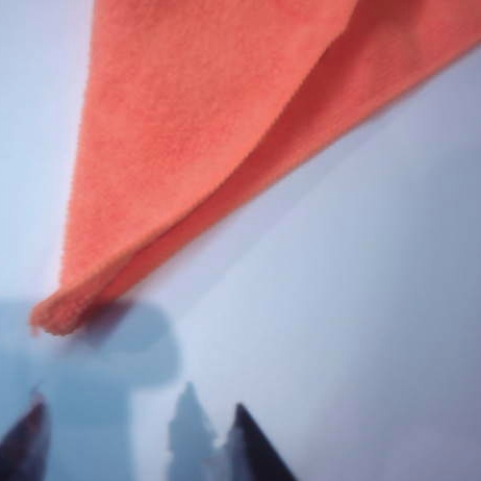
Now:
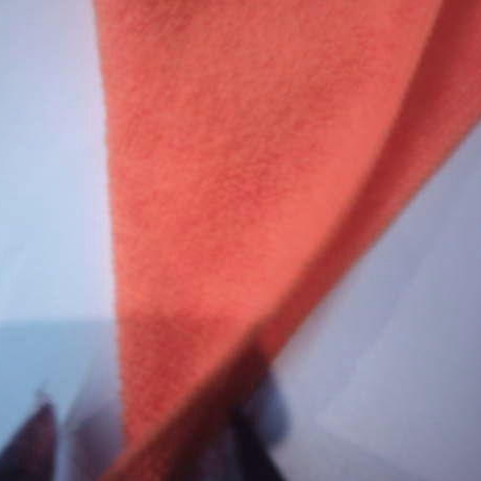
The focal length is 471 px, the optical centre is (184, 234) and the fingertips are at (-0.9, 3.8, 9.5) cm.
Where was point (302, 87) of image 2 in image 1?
[225, 87]
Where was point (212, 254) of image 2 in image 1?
[141, 185]
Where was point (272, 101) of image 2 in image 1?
[202, 92]
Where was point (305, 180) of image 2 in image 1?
[213, 149]
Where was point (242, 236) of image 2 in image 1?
[163, 178]
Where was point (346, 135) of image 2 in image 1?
[247, 125]
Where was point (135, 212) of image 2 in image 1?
[96, 148]
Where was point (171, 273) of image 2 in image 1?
[111, 191]
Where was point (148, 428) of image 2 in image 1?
[76, 278]
